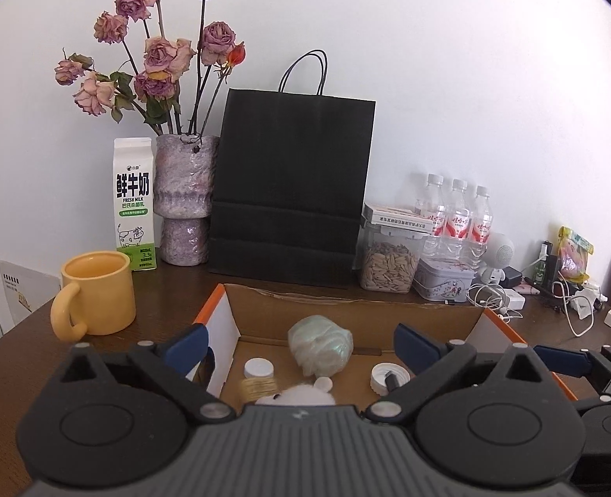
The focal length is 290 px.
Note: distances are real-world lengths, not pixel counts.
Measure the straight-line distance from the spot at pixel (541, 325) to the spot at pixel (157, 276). 0.732 m
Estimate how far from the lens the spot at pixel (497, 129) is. 0.538 m
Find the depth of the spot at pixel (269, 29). 0.487 m
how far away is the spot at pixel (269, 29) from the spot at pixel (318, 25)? 0.104 m
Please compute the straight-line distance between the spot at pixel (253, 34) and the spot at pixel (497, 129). 0.591 m
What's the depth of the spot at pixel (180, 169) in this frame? 0.453 m
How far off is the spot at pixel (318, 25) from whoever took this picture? 0.485 m
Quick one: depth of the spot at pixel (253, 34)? 0.490 m
